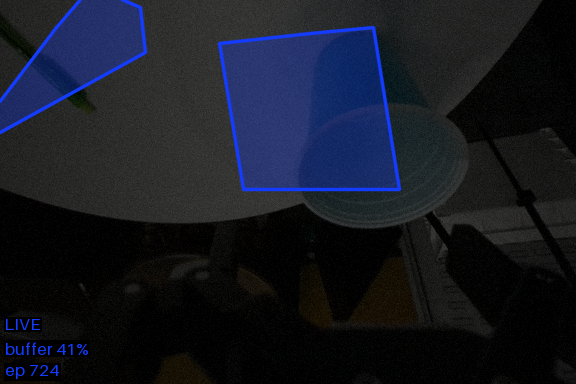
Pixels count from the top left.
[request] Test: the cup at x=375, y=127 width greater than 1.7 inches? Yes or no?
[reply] yes
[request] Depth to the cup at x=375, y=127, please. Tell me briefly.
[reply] About 11.0 inches.
